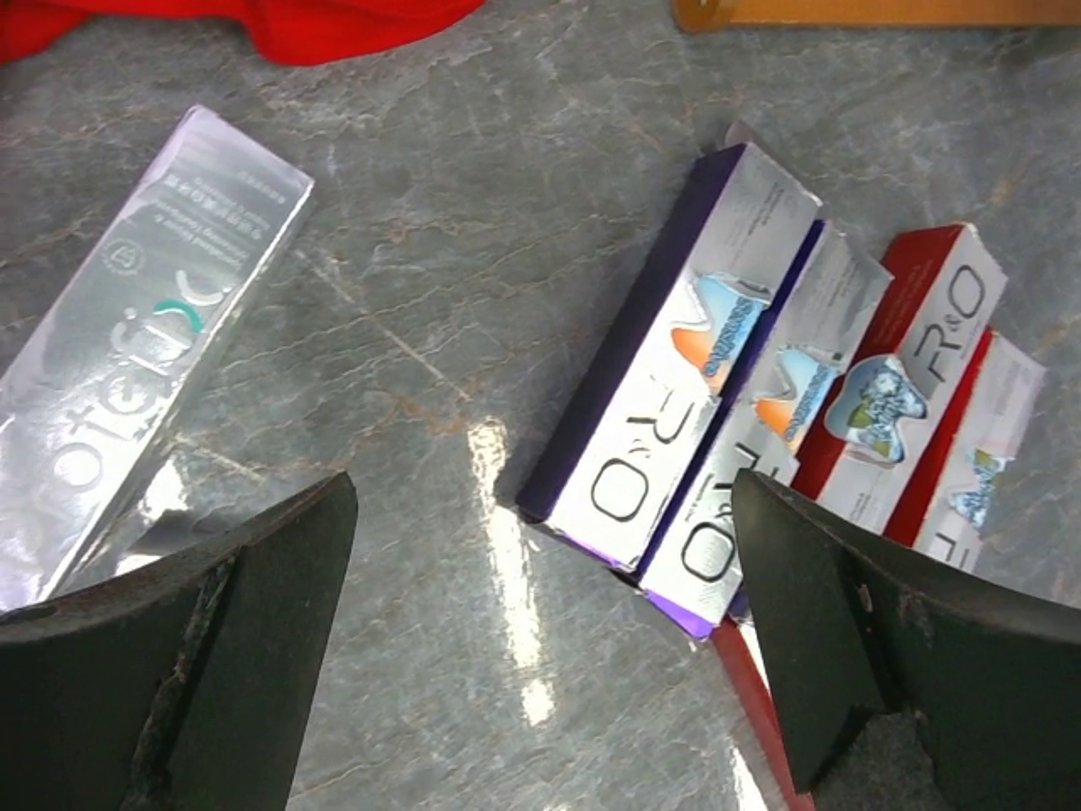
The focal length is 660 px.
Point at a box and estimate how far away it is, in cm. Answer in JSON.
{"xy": [610, 468], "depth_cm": 27.0}
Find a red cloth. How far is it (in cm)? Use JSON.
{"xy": [294, 32], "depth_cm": 24.8}
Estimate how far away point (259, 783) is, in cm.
10.1
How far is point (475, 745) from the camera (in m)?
0.298
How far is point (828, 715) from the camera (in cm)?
9.9
